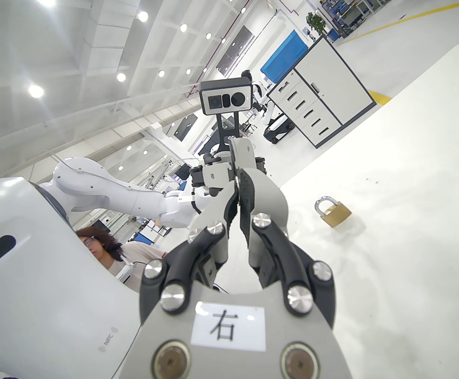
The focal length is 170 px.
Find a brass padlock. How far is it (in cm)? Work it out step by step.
Location: (337, 213)
Edge pixels: (323, 219), (338, 201)
Apparent size = √((338 − 323)² + (219 − 201)²) = 23 px
True size ≈ 4.2 cm
Depth = focal length × true size / apparent size = 170 × 4.2 / 23 = 31.0 cm
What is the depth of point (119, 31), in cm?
289.8
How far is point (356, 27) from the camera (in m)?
4.163
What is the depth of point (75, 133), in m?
3.590
